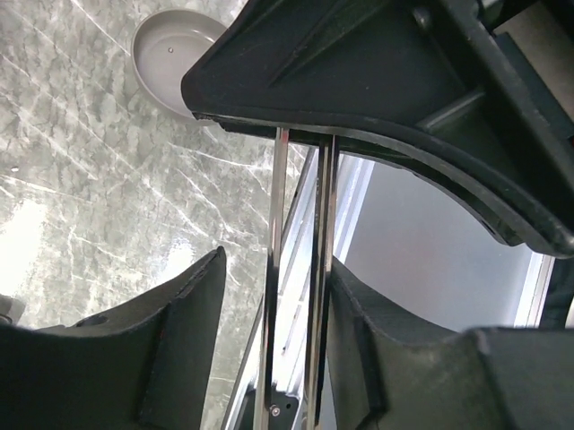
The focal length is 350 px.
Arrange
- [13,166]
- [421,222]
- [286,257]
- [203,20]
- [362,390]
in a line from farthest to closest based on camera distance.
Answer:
[421,222]
[286,257]
[203,20]
[13,166]
[362,390]

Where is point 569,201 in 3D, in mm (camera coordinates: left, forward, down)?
(-53, 65, -3)

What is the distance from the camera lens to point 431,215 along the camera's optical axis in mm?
512

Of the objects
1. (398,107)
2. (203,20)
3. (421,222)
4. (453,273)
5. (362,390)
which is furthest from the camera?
(453,273)

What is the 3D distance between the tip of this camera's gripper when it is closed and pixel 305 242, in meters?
0.269

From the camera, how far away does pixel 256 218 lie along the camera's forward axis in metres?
0.387

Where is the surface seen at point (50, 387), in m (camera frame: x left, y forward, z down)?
(0.031, 0.046, 0.023)

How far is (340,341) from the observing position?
9.5 cm

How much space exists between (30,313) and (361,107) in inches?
13.13

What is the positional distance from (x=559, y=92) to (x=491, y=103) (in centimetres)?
1.3

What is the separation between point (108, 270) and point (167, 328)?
280 millimetres

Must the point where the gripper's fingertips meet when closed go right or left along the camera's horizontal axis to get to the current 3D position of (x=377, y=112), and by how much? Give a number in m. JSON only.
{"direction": "right", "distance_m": 0.029}

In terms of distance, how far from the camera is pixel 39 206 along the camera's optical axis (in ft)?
0.969

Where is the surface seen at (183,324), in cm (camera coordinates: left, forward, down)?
(2.7, 9.2, 2.8)

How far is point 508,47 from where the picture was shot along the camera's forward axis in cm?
7.4

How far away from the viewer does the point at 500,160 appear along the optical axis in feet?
0.251

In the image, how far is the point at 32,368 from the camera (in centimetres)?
4.3

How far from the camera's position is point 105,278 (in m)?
0.322

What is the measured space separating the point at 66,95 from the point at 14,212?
0.355ft

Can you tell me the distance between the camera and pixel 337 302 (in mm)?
101

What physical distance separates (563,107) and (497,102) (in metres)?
0.014

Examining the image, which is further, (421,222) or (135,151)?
(421,222)

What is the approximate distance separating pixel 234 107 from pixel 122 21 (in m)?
0.284

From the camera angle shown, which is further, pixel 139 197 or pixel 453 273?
pixel 453 273

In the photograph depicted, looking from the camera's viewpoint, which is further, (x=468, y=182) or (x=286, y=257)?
(x=286, y=257)

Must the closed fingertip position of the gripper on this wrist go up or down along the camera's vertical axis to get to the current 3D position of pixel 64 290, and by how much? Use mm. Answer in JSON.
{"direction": "down", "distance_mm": 47}

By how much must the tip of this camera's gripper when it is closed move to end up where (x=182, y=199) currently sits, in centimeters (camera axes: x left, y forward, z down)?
(9.7, 20.0, -3.6)
